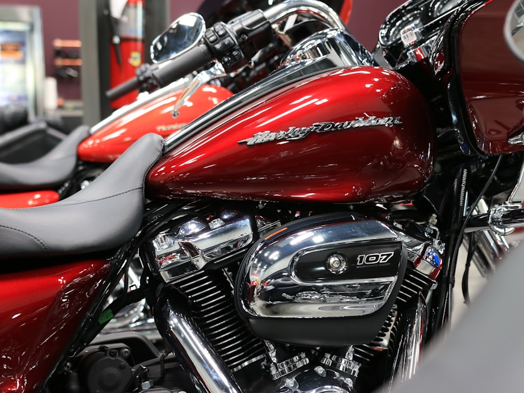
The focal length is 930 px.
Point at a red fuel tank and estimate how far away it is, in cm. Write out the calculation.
Pixel: (309, 144)
Opposite edges: (149, 172), (429, 124)
Apparent size = sqrt((429 - 149)^2 + (172 - 124)^2) = 284 px
Real size ≈ 48.7 cm
Distance = focal length * real size / apparent size = 930 * 48.7 / 284 = 159.5 cm
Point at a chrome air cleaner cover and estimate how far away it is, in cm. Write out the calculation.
Pixel: (322, 280)
Opposite edges: (237, 304), (406, 257)
Apparent size = sqrt((406 - 237)^2 + (304 - 257)^2) = 175 px
Real size ≈ 29.6 cm
Distance = focal length * real size / apparent size = 930 * 29.6 / 175 = 157.3 cm
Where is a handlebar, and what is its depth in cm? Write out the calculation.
Pixel: (228, 43)
Opposite edges: (106, 95), (327, 5)
Apparent size = sqrt((327 - 106)^2 + (95 - 5)^2) = 239 px
Real size ≈ 44.8 cm
Distance = focal length * real size / apparent size = 930 * 44.8 / 239 = 174.3 cm
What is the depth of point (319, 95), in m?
1.595
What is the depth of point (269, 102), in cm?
160.7
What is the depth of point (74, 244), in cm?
152.5
